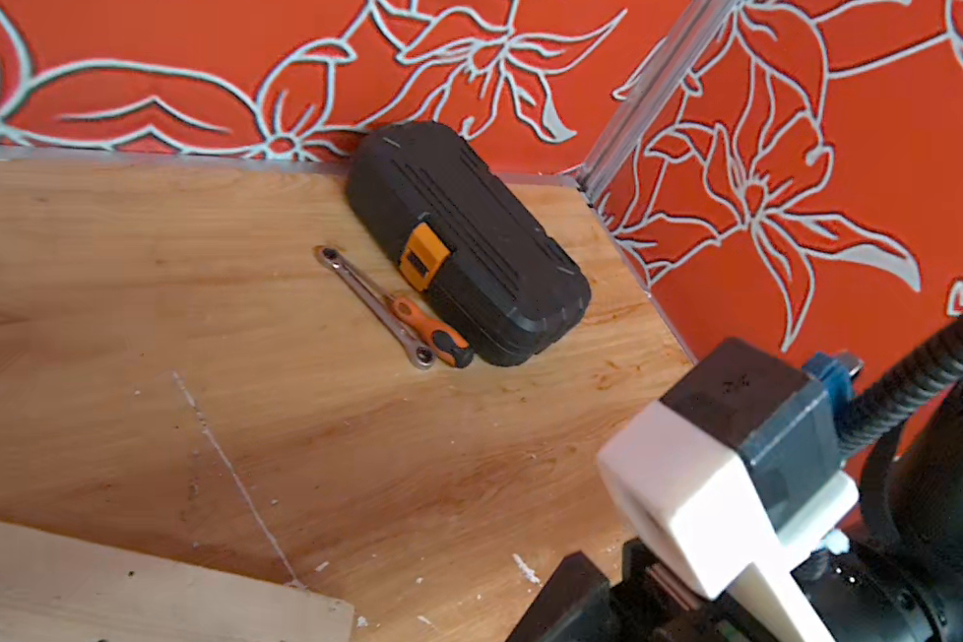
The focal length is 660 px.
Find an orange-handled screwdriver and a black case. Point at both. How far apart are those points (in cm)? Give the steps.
Orange-handled screwdriver: pixel (406, 309), depth ≈ 60.8 cm
Black case: pixel (510, 292), depth ≈ 61.0 cm
Gap across the image ≈ 9.7 cm
Depth gap = 61.0 − 60.8 = 0.2 cm
Total distance = √(gap across the image² + depth gap²) = √(9.7² + 0.2²) = 9.7 cm
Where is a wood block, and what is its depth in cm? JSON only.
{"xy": [37, 633], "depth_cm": 31.3}
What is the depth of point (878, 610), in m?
0.206
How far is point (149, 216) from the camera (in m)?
0.527
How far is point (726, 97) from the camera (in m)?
0.839
